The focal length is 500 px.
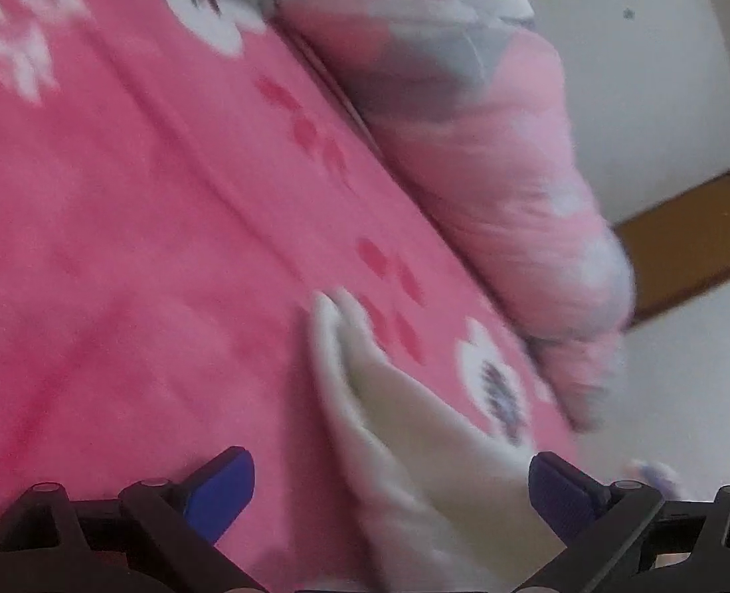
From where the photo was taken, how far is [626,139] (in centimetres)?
239.3

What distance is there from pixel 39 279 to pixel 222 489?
77mm

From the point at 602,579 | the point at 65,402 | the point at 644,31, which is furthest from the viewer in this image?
the point at 644,31

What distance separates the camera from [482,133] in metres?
0.561

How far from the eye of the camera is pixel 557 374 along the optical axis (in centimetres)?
100.9

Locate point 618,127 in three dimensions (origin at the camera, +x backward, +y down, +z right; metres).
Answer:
(-2.360, -0.950, 1.355)

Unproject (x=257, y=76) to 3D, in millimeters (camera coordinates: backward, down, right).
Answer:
(-374, -181, -89)

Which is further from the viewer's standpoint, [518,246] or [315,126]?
[518,246]

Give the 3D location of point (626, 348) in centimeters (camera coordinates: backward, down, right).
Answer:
(-204.9, 21.9, 119.4)

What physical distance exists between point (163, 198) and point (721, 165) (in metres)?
3.210

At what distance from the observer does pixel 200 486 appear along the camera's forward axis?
9.9 centimetres

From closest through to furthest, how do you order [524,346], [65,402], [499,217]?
1. [65,402]
2. [499,217]
3. [524,346]

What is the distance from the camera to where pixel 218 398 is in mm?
167

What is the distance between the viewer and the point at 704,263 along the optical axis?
203.3 centimetres

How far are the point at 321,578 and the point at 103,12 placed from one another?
0.280 m

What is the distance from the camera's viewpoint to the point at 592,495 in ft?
0.299

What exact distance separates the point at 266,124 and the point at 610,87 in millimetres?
2528

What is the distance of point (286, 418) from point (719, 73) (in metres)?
3.025

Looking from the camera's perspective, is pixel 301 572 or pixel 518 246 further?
pixel 518 246

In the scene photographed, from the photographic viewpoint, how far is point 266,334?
214 millimetres

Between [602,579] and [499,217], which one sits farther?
[499,217]

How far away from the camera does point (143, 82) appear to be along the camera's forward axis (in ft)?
0.697

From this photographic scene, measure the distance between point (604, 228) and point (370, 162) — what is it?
50.6 cm
